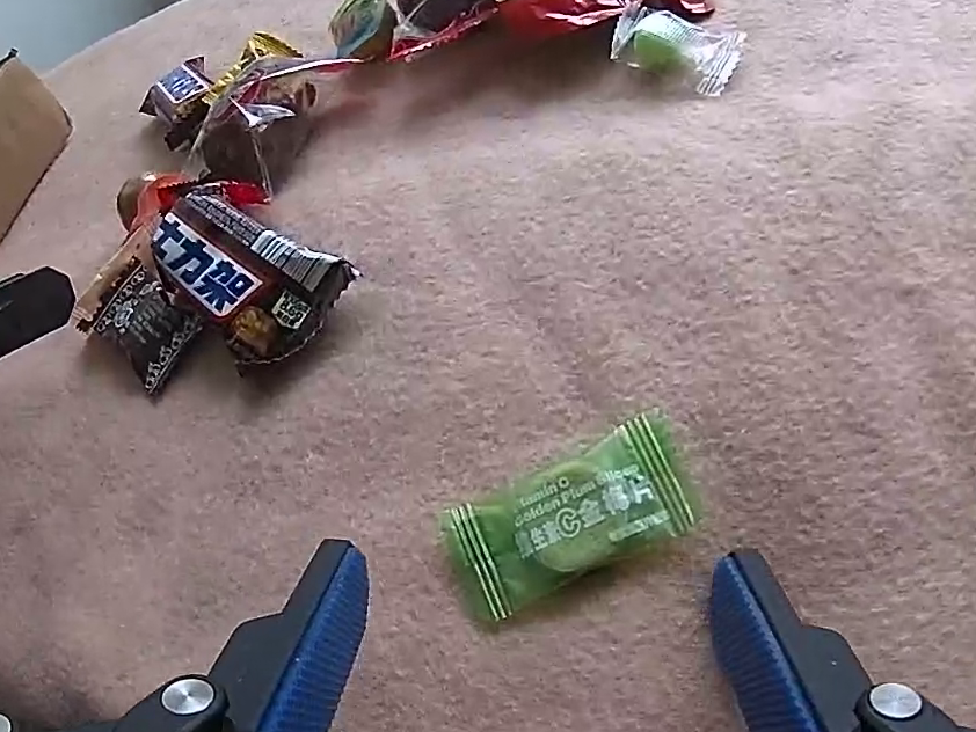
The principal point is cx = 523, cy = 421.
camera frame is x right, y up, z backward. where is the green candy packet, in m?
(0.016, -0.022, -0.128)
